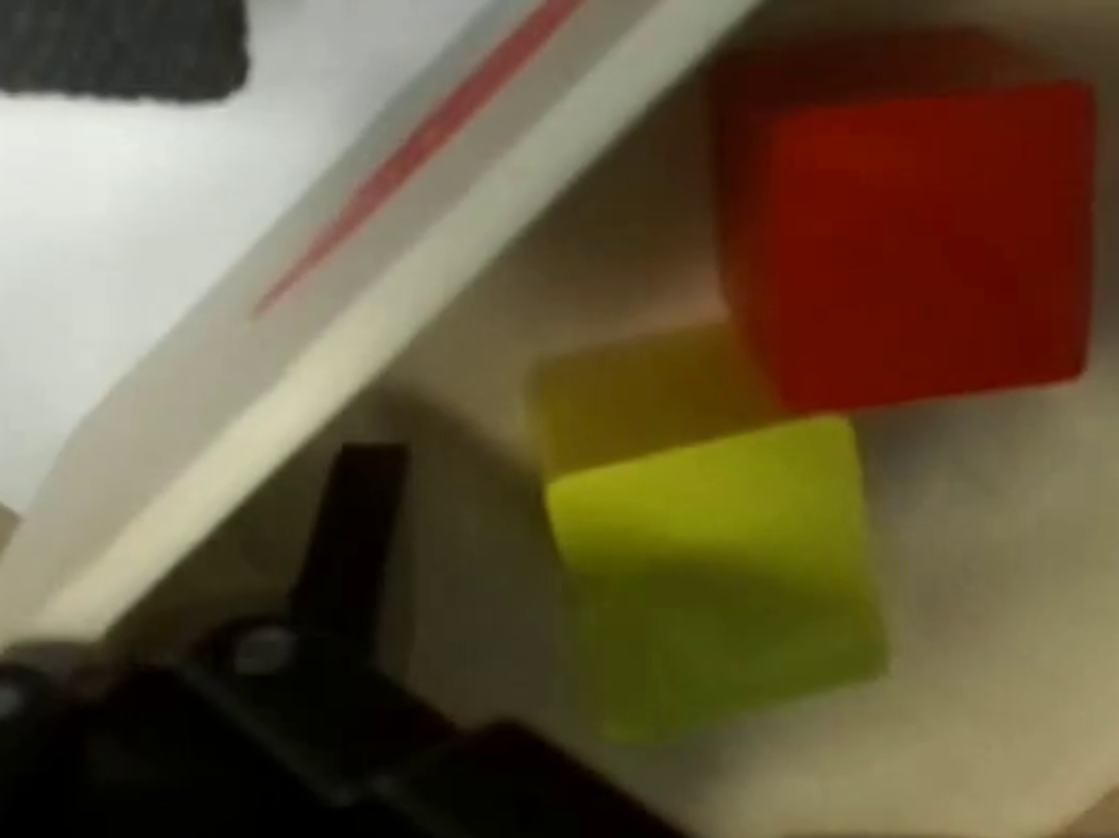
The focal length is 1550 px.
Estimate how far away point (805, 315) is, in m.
0.136
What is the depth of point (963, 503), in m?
0.182
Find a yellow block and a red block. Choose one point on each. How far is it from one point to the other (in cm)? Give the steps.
Yellow block: at (704, 492), depth: about 14.8 cm
Red block: at (900, 138), depth: about 12.9 cm
Gap in the image plane: about 3.5 cm
Depth gap = 14.8 - 12.9 = 1.9 cm
Distance = sqrt(gap in the image plane^2 + depth gap^2) = sqrt(3.5^2 + 1.9^2) = 4.0 cm
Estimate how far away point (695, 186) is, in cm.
16.4
